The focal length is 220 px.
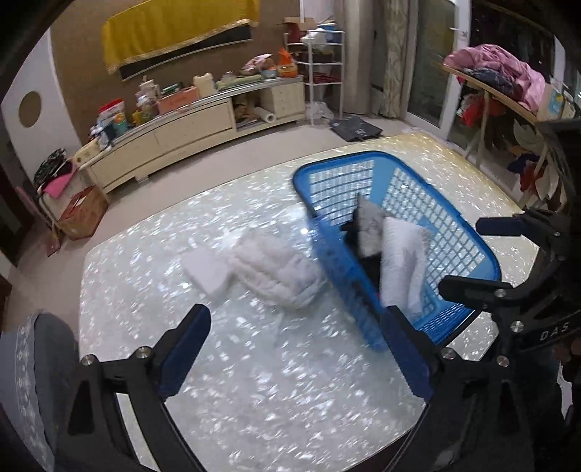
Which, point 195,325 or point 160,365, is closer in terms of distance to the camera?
point 160,365

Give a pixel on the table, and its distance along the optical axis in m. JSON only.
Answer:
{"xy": [254, 381], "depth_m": 0.244}

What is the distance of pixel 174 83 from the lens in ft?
3.78

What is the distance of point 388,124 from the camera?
1.67m

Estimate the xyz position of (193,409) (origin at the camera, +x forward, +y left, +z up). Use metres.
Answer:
(0.215, 0.134, -0.224)

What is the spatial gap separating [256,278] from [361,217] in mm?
171

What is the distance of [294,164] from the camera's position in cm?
52.2

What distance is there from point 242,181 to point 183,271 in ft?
0.81

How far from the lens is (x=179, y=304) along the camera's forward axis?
12.36 inches

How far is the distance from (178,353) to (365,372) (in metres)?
0.25

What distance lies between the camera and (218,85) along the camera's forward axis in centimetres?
118.6

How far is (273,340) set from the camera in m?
0.28

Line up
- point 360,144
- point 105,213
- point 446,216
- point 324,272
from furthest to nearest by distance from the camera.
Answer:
point 105,213 → point 360,144 → point 324,272 → point 446,216

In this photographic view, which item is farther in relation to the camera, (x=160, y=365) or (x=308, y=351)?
(x=308, y=351)

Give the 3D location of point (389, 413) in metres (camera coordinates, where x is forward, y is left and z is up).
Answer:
(0.202, -0.123, -0.218)

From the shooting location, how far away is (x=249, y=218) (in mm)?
419

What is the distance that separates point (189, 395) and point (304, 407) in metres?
0.16

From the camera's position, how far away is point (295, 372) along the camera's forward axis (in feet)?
0.82
